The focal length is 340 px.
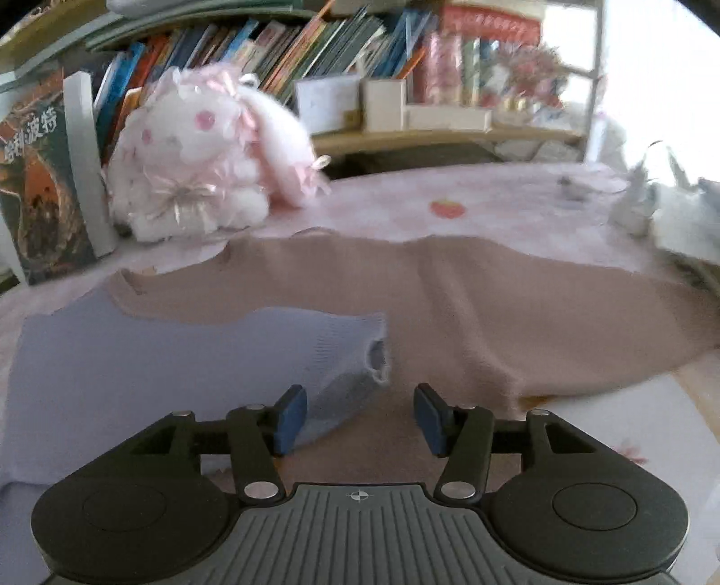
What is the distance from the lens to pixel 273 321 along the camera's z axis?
184mm

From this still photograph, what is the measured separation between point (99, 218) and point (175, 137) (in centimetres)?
14.3

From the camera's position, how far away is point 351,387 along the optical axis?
15.7 cm

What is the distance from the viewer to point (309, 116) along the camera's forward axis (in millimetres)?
374

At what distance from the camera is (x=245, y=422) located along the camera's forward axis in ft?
0.287

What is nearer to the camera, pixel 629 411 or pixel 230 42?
pixel 629 411

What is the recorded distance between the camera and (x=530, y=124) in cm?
44.2

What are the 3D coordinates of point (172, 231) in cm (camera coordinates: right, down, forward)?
(-18.5, -7.8, 28.8)

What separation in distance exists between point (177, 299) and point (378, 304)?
152 millimetres

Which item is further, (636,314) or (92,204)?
(92,204)

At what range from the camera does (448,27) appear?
34.6 centimetres

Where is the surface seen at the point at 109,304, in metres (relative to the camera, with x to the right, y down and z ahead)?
(-0.216, -0.005, 0.231)

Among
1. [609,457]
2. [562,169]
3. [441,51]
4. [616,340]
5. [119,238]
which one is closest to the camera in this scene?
[609,457]

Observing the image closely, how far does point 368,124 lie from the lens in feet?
1.278

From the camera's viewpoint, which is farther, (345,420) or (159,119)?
(159,119)

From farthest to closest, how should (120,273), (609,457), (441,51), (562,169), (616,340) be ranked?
1. (562,169)
2. (441,51)
3. (120,273)
4. (616,340)
5. (609,457)

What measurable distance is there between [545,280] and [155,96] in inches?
14.45

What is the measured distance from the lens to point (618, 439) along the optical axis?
5.56 inches

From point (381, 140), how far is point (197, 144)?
0.232 m

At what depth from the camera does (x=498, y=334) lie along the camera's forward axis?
191 millimetres

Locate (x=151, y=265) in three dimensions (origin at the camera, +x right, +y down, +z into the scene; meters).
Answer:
(-0.206, -0.045, 0.283)

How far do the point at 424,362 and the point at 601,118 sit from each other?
0.565 meters

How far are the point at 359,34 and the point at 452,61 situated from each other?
0.136 metres
